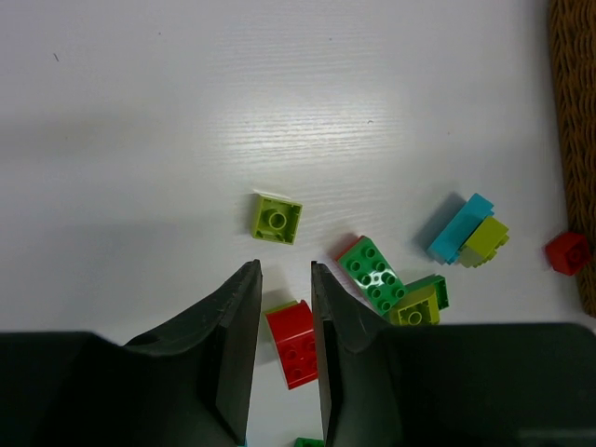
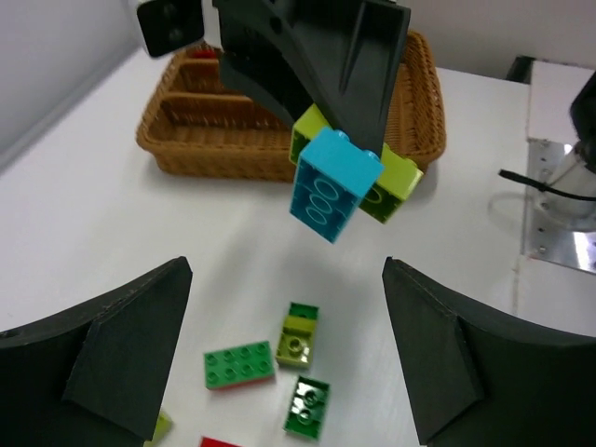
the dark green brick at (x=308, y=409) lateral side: right
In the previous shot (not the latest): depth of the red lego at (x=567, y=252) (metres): 0.370
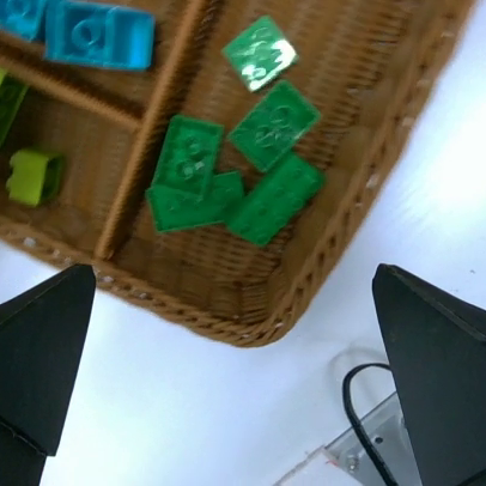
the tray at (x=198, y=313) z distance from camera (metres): 0.291
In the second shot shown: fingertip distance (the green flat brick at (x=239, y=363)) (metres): 0.225
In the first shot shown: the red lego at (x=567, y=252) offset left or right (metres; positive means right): 0.280
